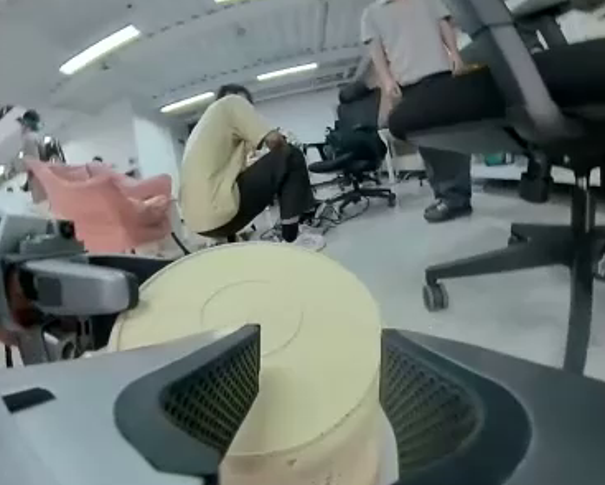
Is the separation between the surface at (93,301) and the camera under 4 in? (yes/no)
no
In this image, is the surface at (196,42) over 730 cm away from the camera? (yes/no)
no
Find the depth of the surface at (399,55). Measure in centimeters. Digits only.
102.4
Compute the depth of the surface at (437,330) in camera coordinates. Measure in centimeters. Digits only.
48.5
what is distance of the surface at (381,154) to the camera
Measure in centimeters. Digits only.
181.0
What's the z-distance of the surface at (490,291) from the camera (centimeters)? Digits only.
53.7
